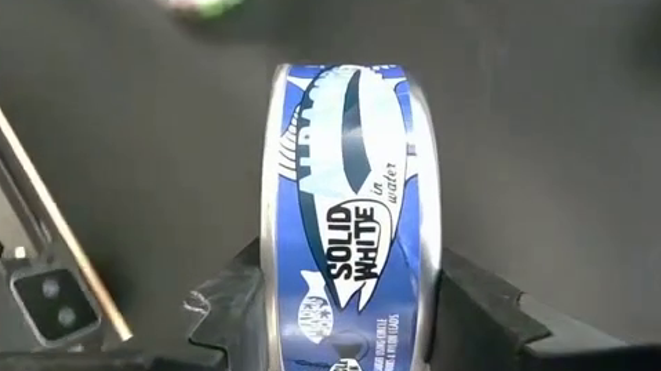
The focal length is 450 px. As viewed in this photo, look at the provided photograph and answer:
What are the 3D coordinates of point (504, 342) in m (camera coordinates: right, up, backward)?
(0.025, -0.022, -0.065)

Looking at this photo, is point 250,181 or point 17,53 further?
point 17,53

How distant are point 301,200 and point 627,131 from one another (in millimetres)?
213

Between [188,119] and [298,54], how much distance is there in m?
0.075

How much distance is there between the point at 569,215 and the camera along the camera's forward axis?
230mm

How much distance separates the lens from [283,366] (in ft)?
0.301

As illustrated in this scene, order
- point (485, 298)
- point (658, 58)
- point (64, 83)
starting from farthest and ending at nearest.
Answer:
point (64, 83) → point (658, 58) → point (485, 298)

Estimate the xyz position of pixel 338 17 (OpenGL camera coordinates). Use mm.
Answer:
(4, 95, -253)

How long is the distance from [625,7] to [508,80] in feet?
0.219

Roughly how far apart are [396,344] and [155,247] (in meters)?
0.208

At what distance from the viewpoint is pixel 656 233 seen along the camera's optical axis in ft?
0.736

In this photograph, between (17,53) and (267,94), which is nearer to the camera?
(267,94)

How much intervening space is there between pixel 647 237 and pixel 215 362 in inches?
9.43

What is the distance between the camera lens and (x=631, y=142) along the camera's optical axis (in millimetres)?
228

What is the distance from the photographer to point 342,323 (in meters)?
0.086

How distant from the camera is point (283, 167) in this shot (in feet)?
0.279

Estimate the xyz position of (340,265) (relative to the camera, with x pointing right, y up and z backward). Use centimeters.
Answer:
(0.2, -1.5, -8.3)

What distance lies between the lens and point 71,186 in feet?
0.889

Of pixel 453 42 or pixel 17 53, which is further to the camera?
pixel 17 53

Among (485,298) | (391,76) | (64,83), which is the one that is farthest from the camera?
(64,83)

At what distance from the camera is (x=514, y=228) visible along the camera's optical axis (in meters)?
0.234

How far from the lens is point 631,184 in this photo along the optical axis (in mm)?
227

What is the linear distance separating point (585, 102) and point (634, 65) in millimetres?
29
